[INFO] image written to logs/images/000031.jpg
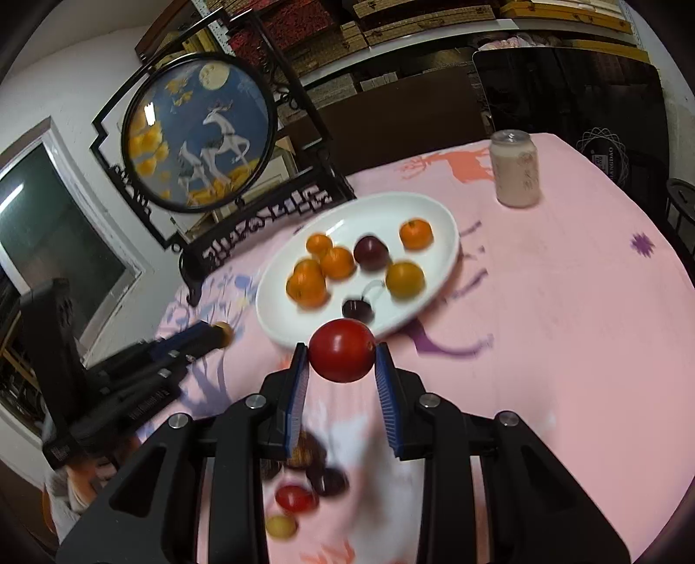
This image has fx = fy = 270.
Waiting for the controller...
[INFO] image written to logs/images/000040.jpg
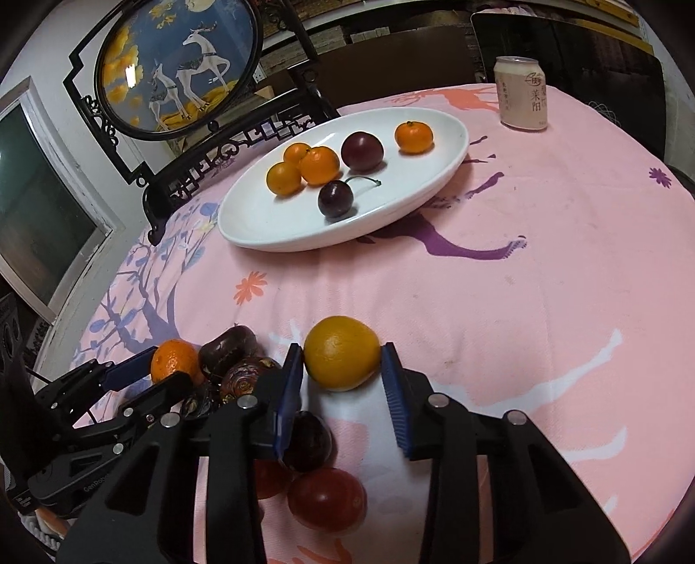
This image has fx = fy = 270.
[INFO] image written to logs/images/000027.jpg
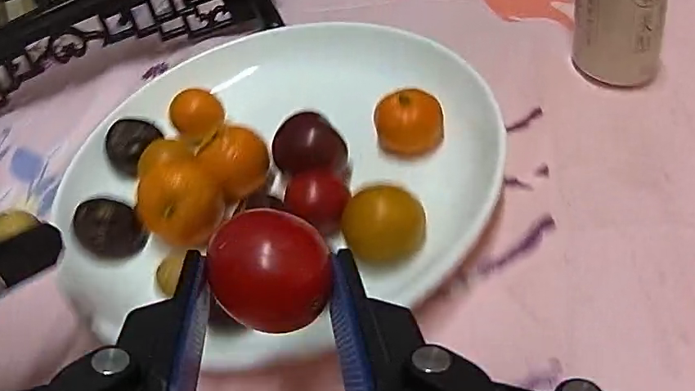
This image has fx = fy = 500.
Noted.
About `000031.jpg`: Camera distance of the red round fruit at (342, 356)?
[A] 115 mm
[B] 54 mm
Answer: [A] 115 mm
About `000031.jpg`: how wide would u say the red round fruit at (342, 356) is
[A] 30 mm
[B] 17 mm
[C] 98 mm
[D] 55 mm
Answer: [A] 30 mm
